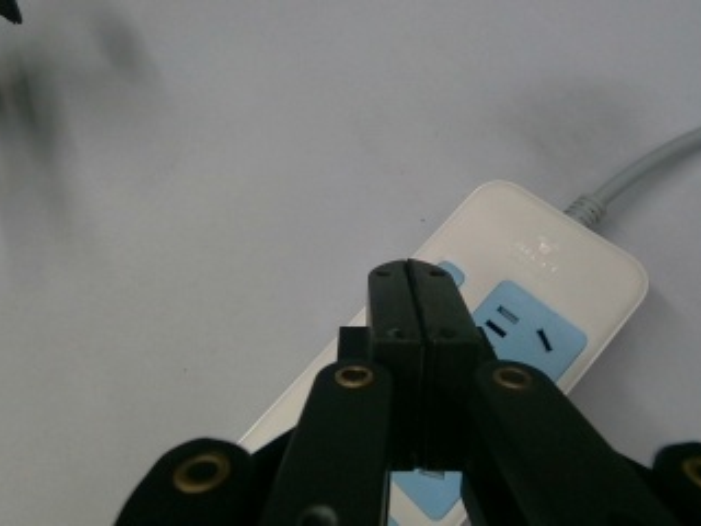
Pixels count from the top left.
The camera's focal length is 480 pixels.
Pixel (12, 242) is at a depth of 272 millimeters.
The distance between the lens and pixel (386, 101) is 249 millimeters.
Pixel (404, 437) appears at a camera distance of 74 millimeters.
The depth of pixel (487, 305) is 165 millimeters.
